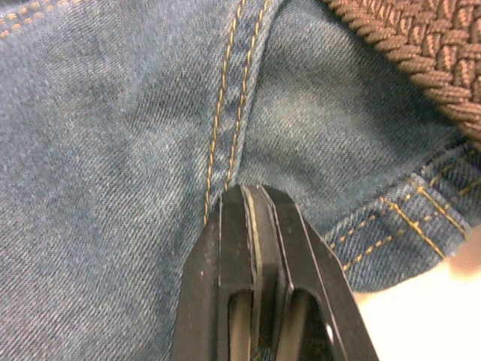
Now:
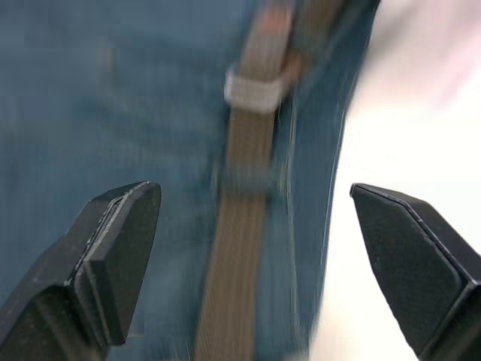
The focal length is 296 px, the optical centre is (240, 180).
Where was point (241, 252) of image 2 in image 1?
out of view
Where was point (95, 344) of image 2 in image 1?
on the gripper
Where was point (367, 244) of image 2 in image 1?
on the gripper
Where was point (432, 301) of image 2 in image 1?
on the gripper
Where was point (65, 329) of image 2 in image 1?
on the gripper
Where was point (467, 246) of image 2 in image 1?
on the gripper
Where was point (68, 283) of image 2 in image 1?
on the gripper
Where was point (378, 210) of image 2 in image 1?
on the gripper
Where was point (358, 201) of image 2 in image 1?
on the gripper
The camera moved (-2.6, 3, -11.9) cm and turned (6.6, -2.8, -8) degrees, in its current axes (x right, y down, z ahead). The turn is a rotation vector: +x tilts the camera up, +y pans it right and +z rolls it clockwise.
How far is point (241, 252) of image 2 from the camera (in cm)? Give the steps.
Same point in image 1: out of view, so can't triangulate
Estimated depth ≈ 17.1 cm
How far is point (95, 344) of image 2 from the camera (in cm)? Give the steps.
Same point in image 1: it moves with the camera, so can't triangulate
Estimated depth ≈ 6.3 cm
